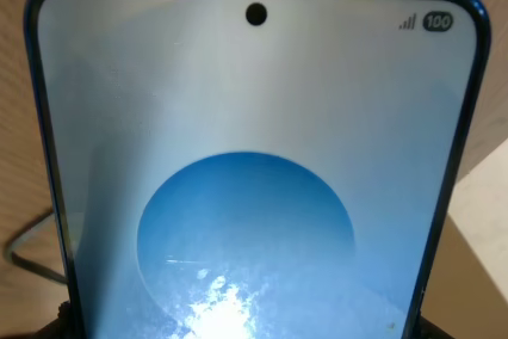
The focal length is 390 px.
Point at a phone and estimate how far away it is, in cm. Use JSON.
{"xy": [255, 108], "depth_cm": 6.9}
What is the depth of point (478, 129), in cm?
48.0
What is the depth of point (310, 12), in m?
0.061
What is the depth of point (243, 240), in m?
0.078
